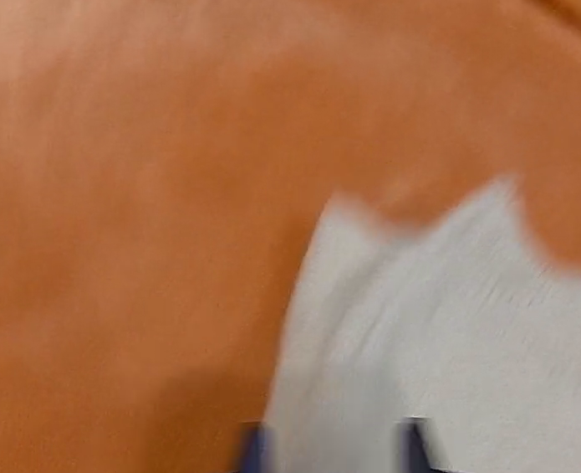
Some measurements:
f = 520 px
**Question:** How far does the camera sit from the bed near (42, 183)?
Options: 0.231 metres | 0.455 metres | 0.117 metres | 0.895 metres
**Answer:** 0.231 metres

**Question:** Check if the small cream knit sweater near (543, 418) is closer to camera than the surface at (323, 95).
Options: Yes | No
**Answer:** Yes

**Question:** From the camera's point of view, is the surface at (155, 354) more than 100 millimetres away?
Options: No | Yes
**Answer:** Yes

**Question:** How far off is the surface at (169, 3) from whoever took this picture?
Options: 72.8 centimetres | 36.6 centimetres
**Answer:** 36.6 centimetres

